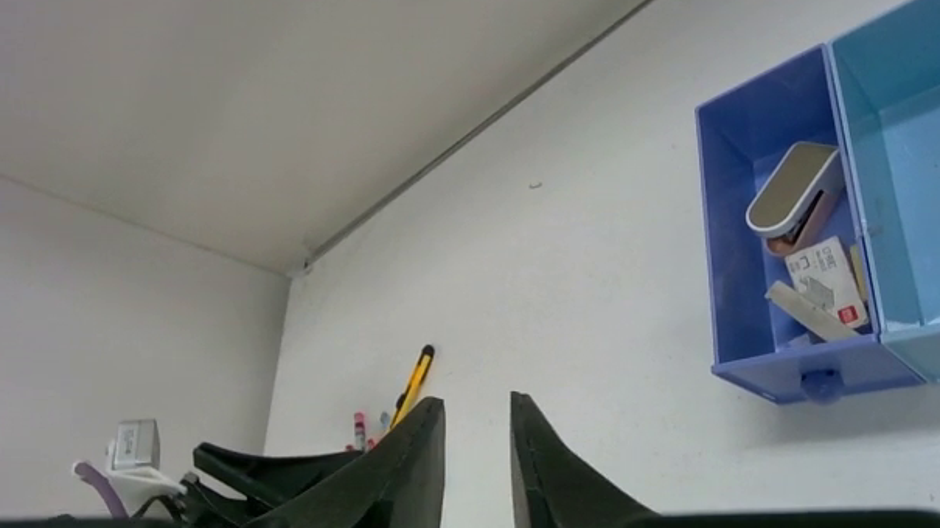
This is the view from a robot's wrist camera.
Question: Operator question: is the blue box located at (915,69) to the gripper's left in this view? Write 1 for yes and 0 for no.
Answer: 0

Question: Along the approach axis only, how far from the fingertips to the blue box located at (915,69), in centimetres?
Answer: 22.6 centimeters

